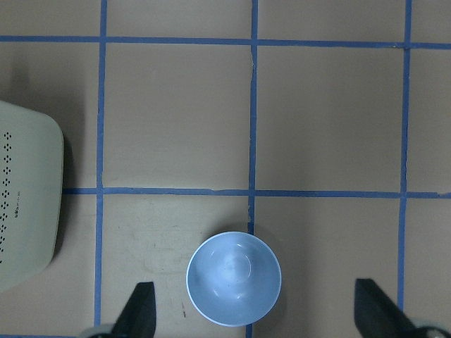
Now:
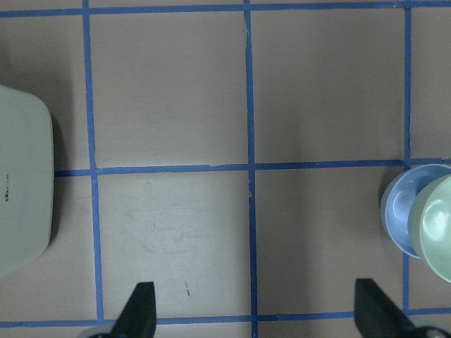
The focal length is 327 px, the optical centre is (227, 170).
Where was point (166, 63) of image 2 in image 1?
[175, 91]
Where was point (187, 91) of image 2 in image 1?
[194, 117]
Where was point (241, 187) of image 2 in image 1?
[241, 212]
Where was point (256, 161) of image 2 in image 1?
[256, 188]
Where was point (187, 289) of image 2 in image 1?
[183, 310]
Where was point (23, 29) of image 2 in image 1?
[43, 54]
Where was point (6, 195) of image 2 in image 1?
[16, 211]
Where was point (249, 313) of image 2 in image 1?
out of view
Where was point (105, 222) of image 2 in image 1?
[107, 240]
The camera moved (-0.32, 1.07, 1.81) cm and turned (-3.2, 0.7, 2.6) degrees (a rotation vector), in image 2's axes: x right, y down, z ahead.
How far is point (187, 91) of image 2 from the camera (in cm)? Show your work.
In image 1: (194, 117)
Lens distortion: small
With the camera's turn undone = (194, 117) rotated by (3.2, -0.7, -2.6) degrees = (187, 100)
Parallax in y = 100 - 91 = 9 px, too small to triangulate
Depth by eye: about 49.5 cm
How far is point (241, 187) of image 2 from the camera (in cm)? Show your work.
In image 1: (241, 212)
Lens distortion: small
With the camera's turn undone = (241, 212) rotated by (3.2, -0.7, -2.6) degrees = (238, 193)
Parallax in y = 193 - 187 = 6 px, too small to triangulate
Depth by eye: about 50.4 cm
